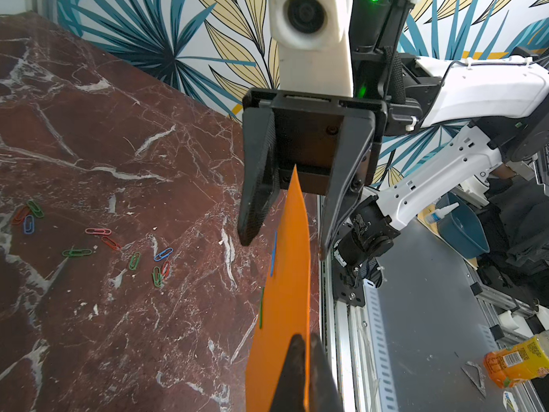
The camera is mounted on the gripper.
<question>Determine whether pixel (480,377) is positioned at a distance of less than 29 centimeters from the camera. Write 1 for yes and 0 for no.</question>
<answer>0</answer>
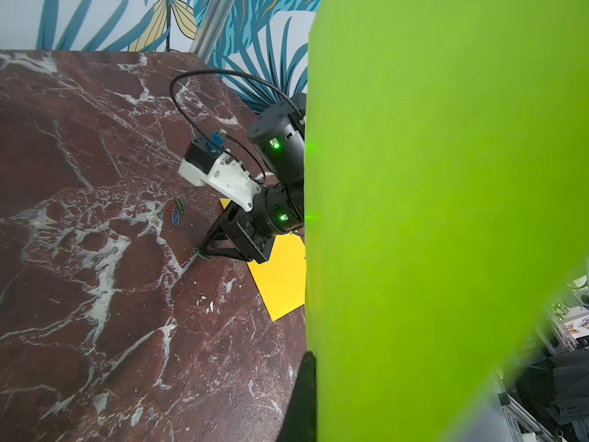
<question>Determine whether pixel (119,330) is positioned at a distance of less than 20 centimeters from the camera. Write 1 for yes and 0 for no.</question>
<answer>0</answer>
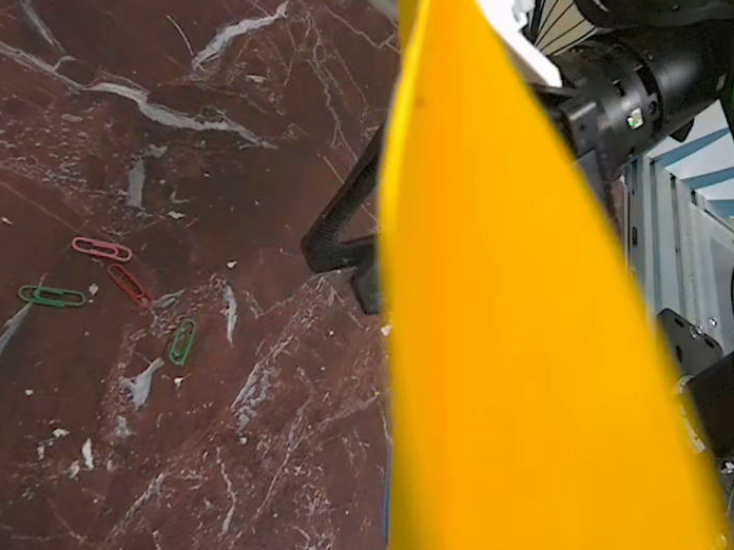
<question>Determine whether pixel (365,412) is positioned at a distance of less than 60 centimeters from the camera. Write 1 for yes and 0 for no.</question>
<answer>1</answer>
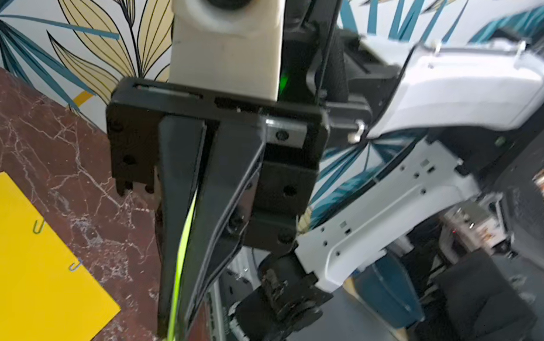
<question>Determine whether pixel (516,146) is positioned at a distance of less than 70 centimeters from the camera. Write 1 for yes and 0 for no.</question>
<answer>1</answer>
